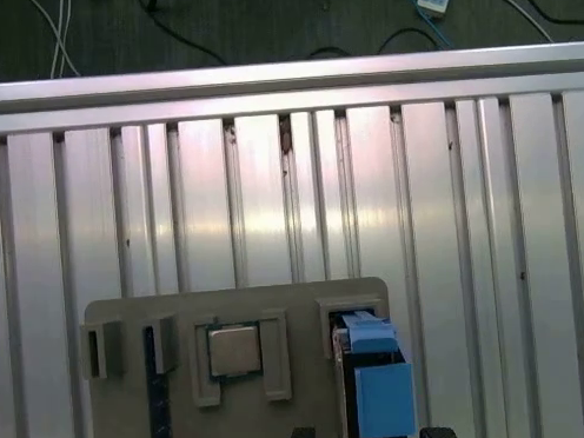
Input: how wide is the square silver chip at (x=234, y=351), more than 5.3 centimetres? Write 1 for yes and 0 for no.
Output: 0
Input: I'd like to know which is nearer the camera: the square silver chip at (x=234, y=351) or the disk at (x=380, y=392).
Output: The nearer one is the disk.
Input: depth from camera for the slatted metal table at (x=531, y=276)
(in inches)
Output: Close to 13.3 inches.
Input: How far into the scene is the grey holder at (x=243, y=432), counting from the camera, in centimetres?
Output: 31.7 centimetres or so.
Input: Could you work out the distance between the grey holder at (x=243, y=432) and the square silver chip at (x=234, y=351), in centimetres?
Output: approx 5.7 centimetres
